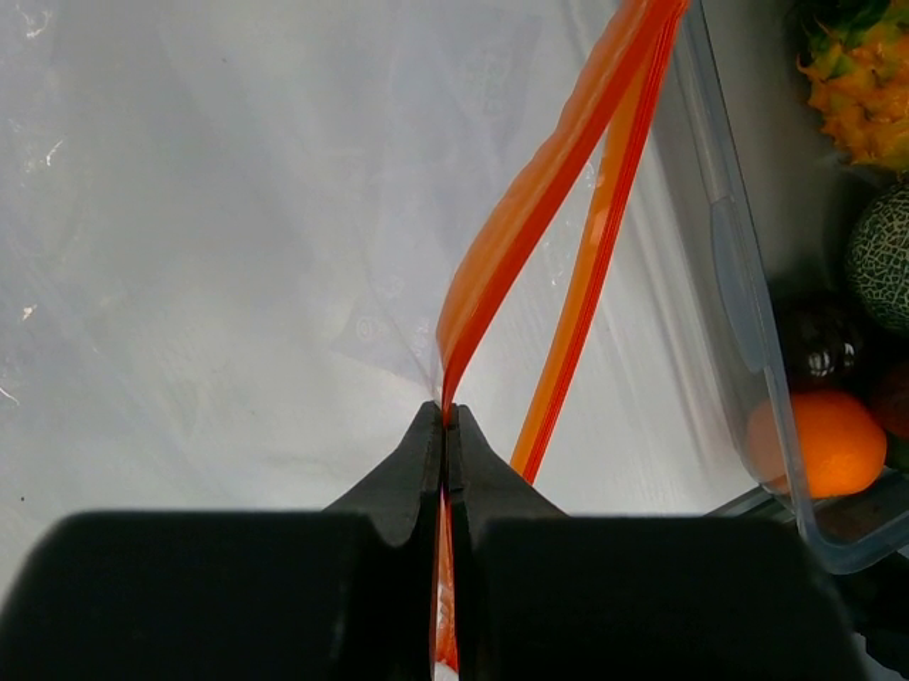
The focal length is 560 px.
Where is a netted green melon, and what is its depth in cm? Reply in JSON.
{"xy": [878, 241], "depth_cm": 31.7}
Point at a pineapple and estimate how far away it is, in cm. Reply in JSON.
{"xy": [854, 63], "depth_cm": 27.7}
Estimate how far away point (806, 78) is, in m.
0.340
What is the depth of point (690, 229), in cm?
34.5
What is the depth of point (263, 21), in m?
0.256
